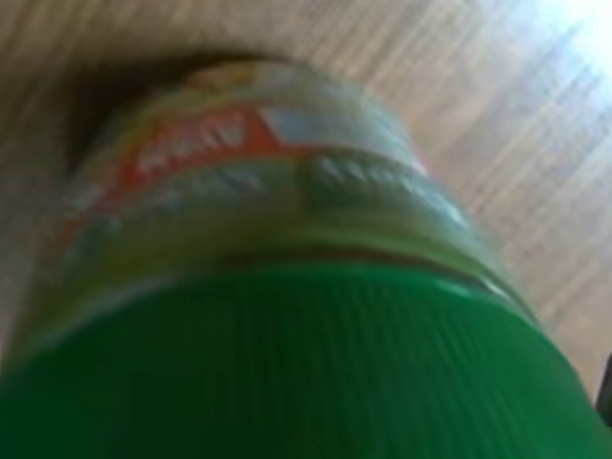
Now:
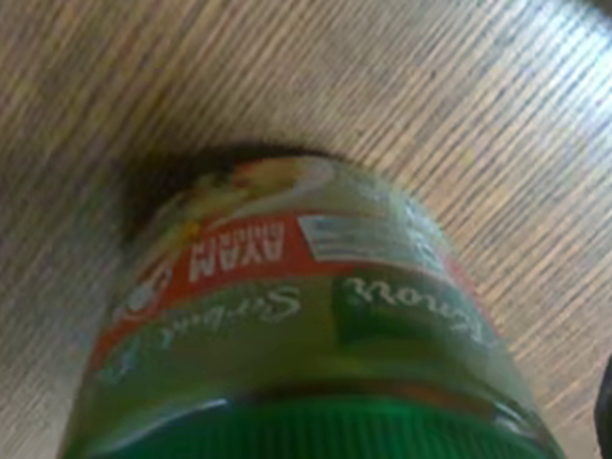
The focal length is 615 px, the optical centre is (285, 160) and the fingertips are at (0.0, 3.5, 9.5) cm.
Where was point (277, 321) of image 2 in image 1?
[240, 198]
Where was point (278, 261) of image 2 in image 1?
[239, 146]
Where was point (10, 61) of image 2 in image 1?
out of view
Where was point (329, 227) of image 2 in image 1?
[293, 115]
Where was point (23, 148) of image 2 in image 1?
out of view
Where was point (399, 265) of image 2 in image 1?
[370, 150]
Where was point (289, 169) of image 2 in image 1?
[248, 70]
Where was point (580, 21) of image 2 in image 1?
out of view
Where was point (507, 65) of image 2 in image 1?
out of view
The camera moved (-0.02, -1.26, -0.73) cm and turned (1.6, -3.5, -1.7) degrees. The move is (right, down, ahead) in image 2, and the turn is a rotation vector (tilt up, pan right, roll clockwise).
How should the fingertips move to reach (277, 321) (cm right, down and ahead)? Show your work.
Match in image 1: (240, 198)
Lens distortion: small
Without the rotation = (240, 198) rotated by (-1.6, 3.5, 1.7) degrees = (276, 214)
Parallax in y = 214 - 321 = -107 px
Pixels from centre = 214 - 160 = 54 px
Depth = (focal length * move down - pixels from centre * move ahead) / parallax = (615 * (-1.26) - 54 * (-0.73)) / (-107) = (-774.9 - (-39.42)) / (-107) = -735.48 / (-107) = 6.9 cm
Right of the camera = (x - centre x) * depth / focal length = (277 - 285) * 6.9 / 615 = -0.1 cm
Down from the camera = (y - centre y) * depth / focal length = (321 - 160) * 6.9 / 615 = 1.8 cm
Offset = (right, down, depth) - fingertips = (-0.1, 1.8, 6.9) - (0.0, 3.5, 9.5) = (-0.1, -1.7, -2.6) cm
Is that point where the fingertips would close? no
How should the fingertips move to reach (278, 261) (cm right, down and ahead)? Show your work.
Match in image 1: (239, 146)
Lens distortion: small
Without the rotation = (239, 146) rotated by (-1.6, 3.5, 1.7) degrees = (277, 162)
Parallax in y = 162 - 261 = -99 px
Pixels from centre = 162 - 160 = 2 px
Depth = (focal length * move down - pixels from centre * move ahead) / parallax = (615 * (-1.26) - 2 * (-0.73)) / (-99) = (-774.9 - (-1.46)) / (-99) = -773.44 / (-99) = 7.8 cm
Right of the camera = (x - centre x) * depth / focal length = (278 - 285) * 7.8 / 615 = -0.1 cm
Down from the camera = (y - centre y) * depth / focal length = (261 - 160) * 7.8 / 615 = 1.3 cm
Offset = (right, down, depth) - fingertips = (-0.1, 1.3, 7.8) - (0.0, 3.5, 9.5) = (-0.1, -2.2, -1.7) cm
Is that point where the fingertips would close? no
